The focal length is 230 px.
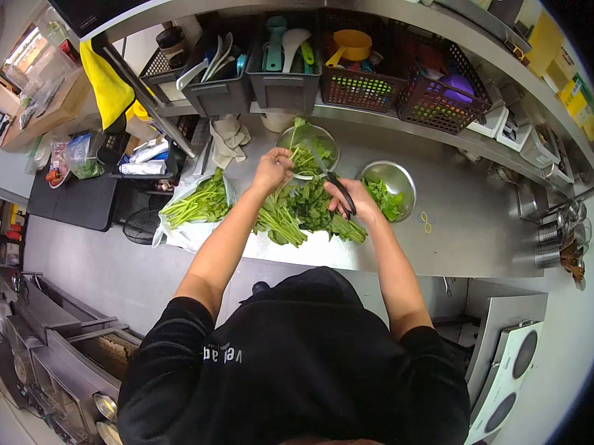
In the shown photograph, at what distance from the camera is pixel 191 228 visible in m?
0.63

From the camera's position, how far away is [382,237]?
41.7 centimetres

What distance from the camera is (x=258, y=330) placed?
25.7 cm

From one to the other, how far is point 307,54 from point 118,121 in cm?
49.7

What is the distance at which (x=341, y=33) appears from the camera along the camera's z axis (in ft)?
1.24

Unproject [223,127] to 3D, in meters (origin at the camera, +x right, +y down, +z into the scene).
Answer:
(-0.240, -0.323, 0.693)

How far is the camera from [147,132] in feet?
2.62

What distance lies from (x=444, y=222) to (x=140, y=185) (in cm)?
141.6

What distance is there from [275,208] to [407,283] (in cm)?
41.2

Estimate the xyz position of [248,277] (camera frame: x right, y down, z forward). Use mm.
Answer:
(-306, 354, 1405)

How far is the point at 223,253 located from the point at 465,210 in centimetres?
94.5

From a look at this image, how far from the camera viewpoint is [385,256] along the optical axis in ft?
1.35

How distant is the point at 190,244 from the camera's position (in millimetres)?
586

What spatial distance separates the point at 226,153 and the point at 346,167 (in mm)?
396

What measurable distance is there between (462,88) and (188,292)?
64.9 centimetres

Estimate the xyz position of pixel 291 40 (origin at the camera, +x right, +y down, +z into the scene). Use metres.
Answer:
(0.002, -0.420, 0.400)

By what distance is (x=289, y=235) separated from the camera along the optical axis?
0.65 meters

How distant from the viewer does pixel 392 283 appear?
395 millimetres
